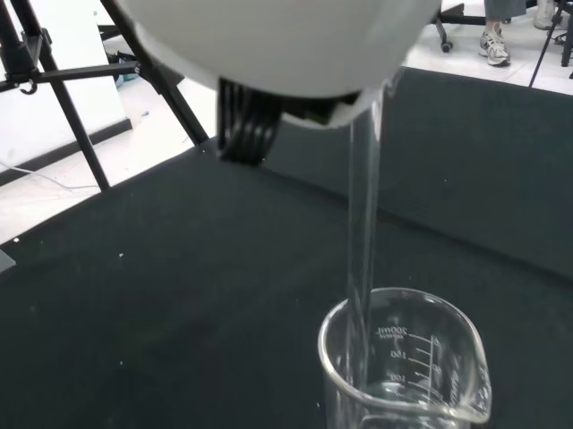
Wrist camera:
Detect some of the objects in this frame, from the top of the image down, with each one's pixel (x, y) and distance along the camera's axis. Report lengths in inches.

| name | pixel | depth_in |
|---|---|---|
| white sneaker | [491, 46] | 110.9 |
| black metal tripod | [30, 60] | 26.5 |
| clear glass beaker | [428, 368] | 10.6 |

